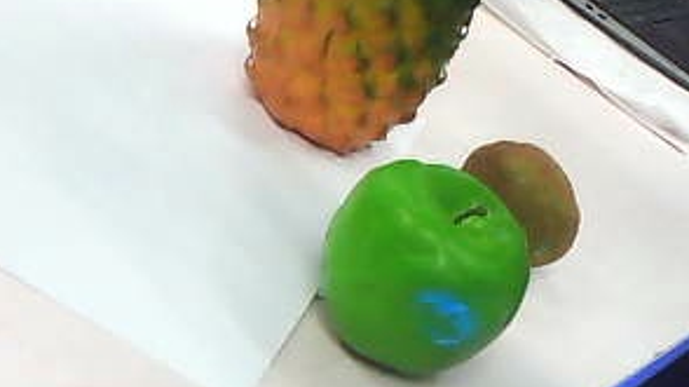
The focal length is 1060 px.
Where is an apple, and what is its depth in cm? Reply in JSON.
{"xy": [427, 252], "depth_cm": 38.1}
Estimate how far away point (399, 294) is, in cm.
38.2
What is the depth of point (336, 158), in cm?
53.6
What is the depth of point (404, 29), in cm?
50.7
